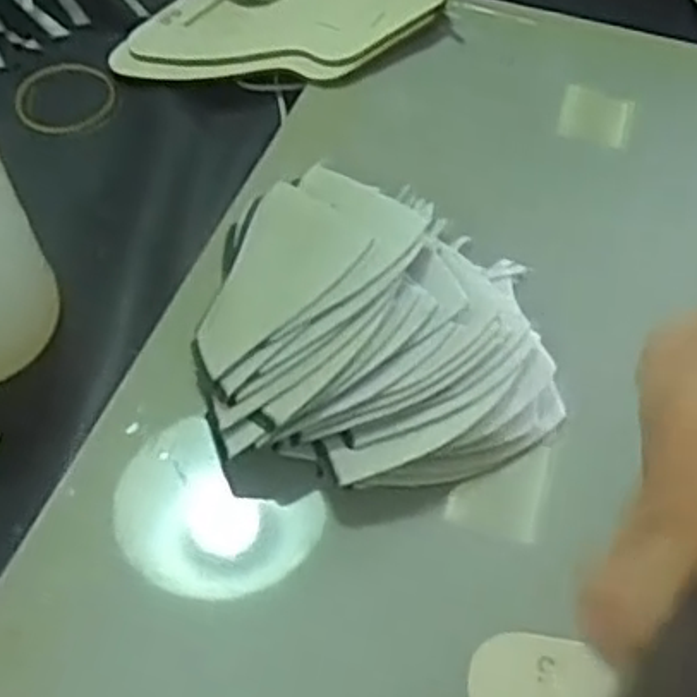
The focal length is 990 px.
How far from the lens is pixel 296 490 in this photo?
311mm

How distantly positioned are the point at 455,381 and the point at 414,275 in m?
0.04

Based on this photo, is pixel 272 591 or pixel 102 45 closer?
pixel 272 591

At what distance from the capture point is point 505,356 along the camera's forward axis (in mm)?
318

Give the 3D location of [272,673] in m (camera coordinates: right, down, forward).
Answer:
(-0.022, 0.093, 0.287)

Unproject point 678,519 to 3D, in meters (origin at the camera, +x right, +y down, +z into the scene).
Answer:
(0.068, 0.035, 0.203)

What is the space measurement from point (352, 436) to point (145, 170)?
7.12 inches

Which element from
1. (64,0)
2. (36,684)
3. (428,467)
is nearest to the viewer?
(36,684)

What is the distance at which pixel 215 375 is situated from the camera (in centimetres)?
31.5

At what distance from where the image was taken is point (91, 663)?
0.28m

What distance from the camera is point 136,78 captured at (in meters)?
0.45

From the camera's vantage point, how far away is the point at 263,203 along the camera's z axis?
37.0cm

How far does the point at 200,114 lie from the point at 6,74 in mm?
95

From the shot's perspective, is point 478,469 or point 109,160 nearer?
point 478,469

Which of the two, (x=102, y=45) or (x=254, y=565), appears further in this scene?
(x=102, y=45)

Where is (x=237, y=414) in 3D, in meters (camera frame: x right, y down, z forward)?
(-0.034, 0.020, 0.309)

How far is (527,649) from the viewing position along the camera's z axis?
280mm

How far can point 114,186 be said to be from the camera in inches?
16.32

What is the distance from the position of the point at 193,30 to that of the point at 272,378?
0.23 meters

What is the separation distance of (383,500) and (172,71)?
23.9 centimetres

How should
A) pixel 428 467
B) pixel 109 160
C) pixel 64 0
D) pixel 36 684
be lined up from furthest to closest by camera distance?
pixel 64 0
pixel 109 160
pixel 428 467
pixel 36 684

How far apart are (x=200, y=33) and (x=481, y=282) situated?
204 mm

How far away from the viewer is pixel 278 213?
0.36m
